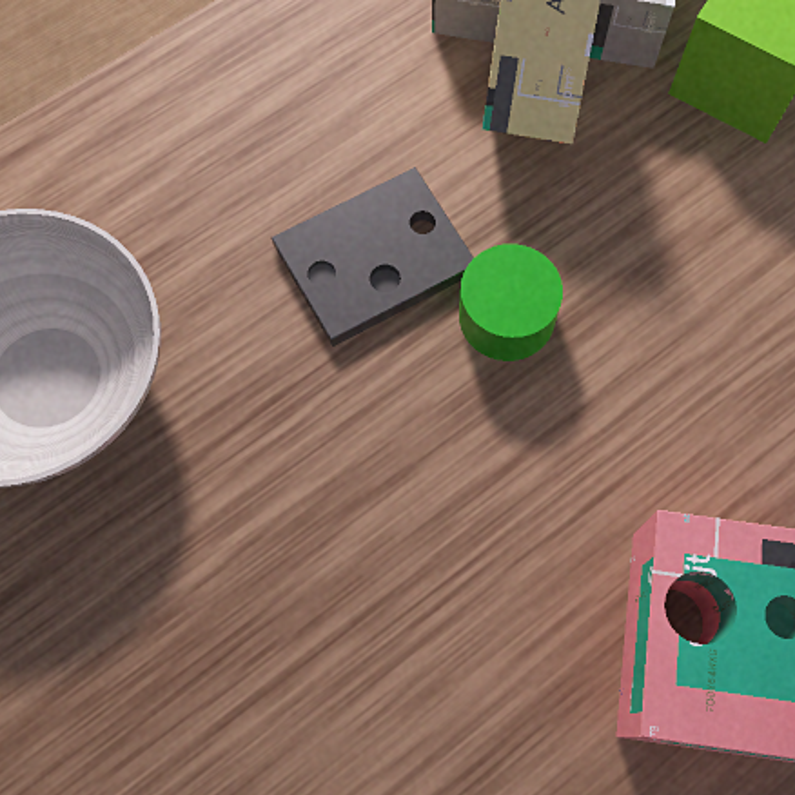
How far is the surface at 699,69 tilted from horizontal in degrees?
90
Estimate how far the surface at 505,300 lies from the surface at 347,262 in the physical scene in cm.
8.7
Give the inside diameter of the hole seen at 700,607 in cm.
3.0
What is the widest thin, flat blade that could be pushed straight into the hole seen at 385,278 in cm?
1.6
